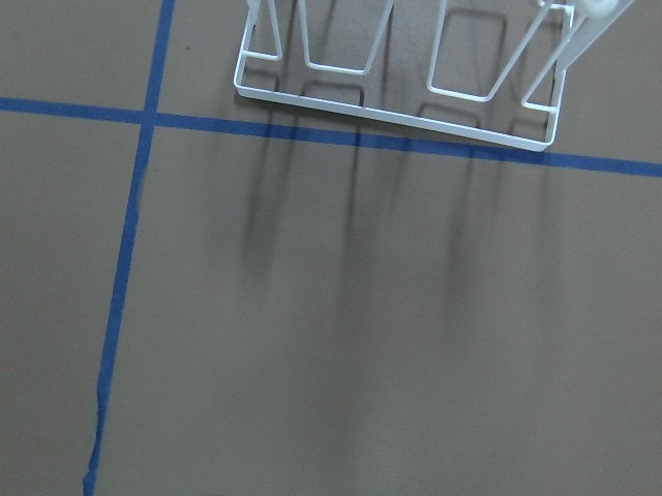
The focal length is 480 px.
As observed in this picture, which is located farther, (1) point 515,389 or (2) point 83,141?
(2) point 83,141

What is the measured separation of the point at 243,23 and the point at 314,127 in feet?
0.318

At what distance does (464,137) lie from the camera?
34.6cm

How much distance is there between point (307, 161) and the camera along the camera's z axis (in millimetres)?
346

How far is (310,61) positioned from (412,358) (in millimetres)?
226

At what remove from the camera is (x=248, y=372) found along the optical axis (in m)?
0.331

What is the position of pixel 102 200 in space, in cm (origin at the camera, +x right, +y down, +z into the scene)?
(-16.5, -3.3, 34.5)

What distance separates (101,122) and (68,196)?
60 mm

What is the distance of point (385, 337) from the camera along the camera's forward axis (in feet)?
1.089

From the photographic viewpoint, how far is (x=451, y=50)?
1.155 ft

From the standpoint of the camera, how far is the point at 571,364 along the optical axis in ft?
1.076

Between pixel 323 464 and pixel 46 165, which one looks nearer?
pixel 323 464

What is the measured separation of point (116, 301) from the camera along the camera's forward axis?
33.7 centimetres

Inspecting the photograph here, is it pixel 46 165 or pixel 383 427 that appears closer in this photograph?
pixel 383 427

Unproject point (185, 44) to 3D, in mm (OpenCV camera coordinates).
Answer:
(-109, -151, 356)

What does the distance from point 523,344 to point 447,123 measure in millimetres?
163

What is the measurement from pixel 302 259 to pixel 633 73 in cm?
27.8

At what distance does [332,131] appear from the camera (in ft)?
1.141

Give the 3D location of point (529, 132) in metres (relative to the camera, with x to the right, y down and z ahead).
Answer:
(0.142, -0.082, 0.345)

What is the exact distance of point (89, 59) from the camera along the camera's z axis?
35.7 centimetres

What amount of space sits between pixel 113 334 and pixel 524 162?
316mm
